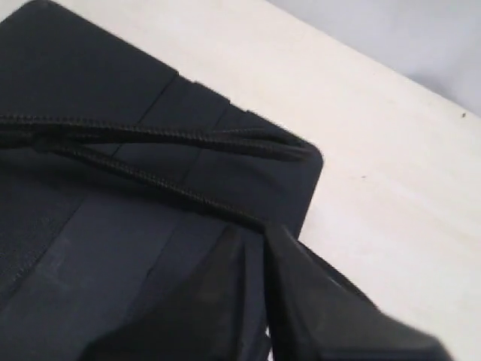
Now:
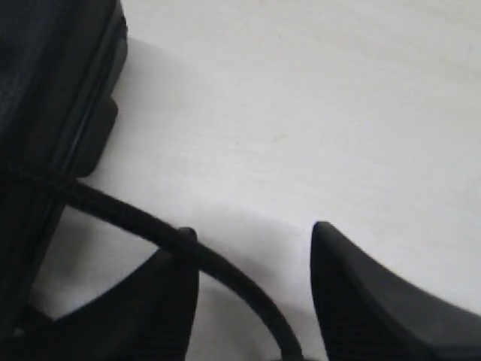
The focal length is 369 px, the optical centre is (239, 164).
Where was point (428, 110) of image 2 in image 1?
[432, 248]
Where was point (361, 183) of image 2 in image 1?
[403, 283]
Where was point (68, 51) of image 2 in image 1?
[307, 193]
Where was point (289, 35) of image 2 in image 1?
[358, 196]
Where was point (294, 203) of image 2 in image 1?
[370, 290]
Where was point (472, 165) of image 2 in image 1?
[459, 282]
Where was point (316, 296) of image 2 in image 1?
on the gripper
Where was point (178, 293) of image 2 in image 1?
on the gripper
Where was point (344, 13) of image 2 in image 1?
[383, 189]
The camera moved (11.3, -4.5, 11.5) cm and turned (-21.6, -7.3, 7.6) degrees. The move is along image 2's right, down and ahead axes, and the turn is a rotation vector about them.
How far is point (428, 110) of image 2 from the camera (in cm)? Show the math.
Same point in image 1: (432, 248)
Lens distortion: small
With the camera's turn undone = (432, 248) rotated by (21.6, 7.3, -7.6) degrees = (497, 76)
Disparity in x = 497 − 428 = 69 px
Pixels from centre = 497 − 239 = 258 px
Depth = (focal length × move right − pixels from centre × move ahead) / disparity = (369 × 11.3 − 258 × 11.5) / 69 = (4169.7 − 2967) / 69 = 1202.7 / 69 = 17.4 cm
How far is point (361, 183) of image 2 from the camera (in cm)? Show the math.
Same point in image 1: (403, 283)
Lens distortion: small
With the camera's turn undone = (403, 283) rotated by (21.6, 7.3, -7.6) degrees = (461, 117)
Disparity in x = 461 − 361 = 100 px
Pixels from centre = 461 − 239 = 222 px
Depth = (focal length × move right − pixels from centre × move ahead) / disparity = (369 × 11.3 − 222 × 11.5) / 100 = (4169.7 − 2553) / 100 = 1616.7 / 100 = 16.2 cm
